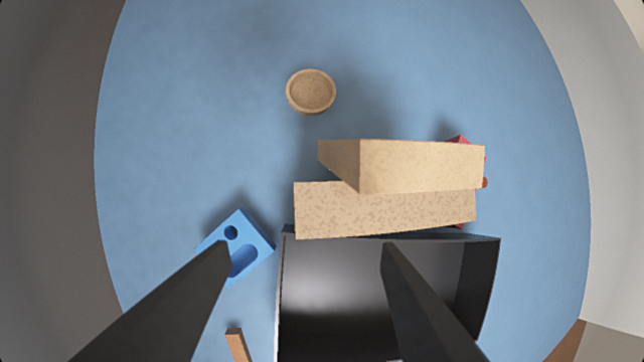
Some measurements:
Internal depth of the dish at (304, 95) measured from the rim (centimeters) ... 1.4 cm
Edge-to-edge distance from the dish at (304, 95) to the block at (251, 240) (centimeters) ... 12.4 cm
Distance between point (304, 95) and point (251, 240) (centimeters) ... 17.7 cm
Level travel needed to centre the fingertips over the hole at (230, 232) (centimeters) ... 7.0 cm
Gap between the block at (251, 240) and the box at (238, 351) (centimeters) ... 6.5 cm
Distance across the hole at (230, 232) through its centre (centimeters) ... 1.5 cm
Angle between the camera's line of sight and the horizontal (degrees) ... 82 degrees
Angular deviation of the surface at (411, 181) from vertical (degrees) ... 75 degrees
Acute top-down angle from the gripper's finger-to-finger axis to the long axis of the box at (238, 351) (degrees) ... 82 degrees
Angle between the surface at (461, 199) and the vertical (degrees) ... 90 degrees
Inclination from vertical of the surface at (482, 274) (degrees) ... 0 degrees
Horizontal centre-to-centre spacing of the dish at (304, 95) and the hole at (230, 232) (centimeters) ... 17.9 cm
